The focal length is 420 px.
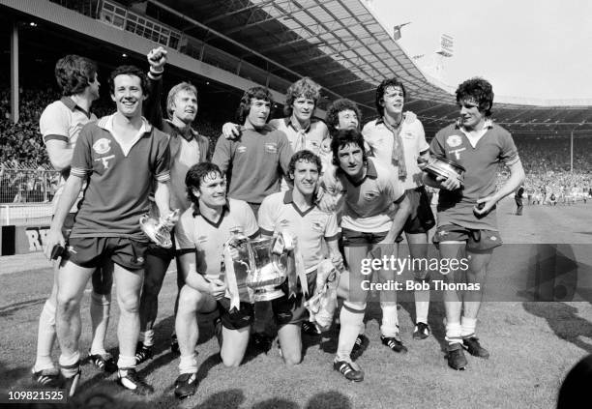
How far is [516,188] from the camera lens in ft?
11.5

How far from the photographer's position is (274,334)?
4.25 metres

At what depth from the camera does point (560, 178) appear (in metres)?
55.4

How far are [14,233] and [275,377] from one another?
28.5 ft

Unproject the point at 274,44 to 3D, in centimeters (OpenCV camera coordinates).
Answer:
(-149, -1095, 2897)

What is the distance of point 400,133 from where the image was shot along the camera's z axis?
4055mm

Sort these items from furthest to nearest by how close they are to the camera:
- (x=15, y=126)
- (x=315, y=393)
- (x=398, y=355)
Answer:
(x=15, y=126)
(x=398, y=355)
(x=315, y=393)

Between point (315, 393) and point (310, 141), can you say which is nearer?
point (315, 393)

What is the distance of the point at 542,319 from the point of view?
4547 millimetres

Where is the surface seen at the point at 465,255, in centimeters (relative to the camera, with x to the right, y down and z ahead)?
(146, 44, 363)

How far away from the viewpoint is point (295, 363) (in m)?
3.48

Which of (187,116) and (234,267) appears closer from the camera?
(234,267)

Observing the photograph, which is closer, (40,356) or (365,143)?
(40,356)

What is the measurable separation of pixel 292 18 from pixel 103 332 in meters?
24.6

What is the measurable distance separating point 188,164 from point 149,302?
1.27 meters

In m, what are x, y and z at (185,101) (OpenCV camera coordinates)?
(-1.00, -0.94, 3.83)

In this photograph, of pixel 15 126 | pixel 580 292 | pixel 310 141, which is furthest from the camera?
pixel 15 126

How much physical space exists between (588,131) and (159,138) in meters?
72.1

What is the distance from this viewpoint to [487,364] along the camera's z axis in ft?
11.2

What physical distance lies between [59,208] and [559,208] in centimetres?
3420

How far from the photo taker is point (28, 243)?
32.4ft

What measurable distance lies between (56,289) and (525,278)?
580 cm

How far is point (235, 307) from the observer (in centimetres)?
329
